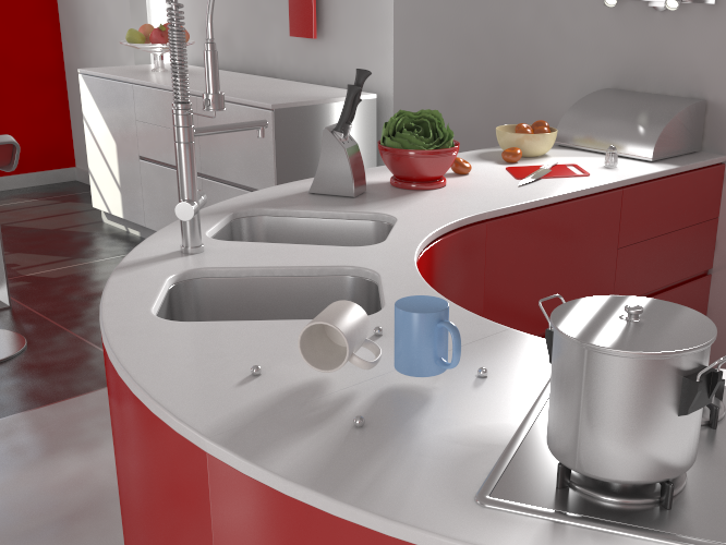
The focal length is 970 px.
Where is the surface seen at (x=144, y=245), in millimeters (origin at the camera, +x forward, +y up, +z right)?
(2141, 56, -471)

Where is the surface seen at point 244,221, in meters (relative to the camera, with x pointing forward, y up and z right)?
(2.47, 0.13, -0.29)

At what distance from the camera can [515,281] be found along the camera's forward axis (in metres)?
2.58

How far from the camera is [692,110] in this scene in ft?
10.3

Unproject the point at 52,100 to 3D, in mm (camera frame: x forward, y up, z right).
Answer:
(6756, 1147, -2075)

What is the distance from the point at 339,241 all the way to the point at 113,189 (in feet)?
11.1

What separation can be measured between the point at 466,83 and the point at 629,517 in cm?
315

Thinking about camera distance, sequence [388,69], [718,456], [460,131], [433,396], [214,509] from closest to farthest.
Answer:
[718,456], [214,509], [433,396], [460,131], [388,69]

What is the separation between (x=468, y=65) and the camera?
13.1 ft

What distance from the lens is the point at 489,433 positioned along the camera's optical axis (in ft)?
4.16

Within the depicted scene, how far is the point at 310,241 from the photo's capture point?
2.48m

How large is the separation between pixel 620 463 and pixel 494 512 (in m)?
0.15

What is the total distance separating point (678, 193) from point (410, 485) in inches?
86.0

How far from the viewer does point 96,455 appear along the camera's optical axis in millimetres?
3080

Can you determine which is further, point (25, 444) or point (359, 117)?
point (359, 117)

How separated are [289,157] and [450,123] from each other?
0.76 meters

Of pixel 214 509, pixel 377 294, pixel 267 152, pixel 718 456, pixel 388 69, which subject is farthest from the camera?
pixel 388 69

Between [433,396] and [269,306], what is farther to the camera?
[269,306]

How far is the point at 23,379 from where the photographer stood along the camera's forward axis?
3.65 m

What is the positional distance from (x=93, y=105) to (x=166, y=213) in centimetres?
85

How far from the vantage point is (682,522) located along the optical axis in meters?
1.04

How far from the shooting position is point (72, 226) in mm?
5768

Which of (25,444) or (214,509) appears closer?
(214,509)
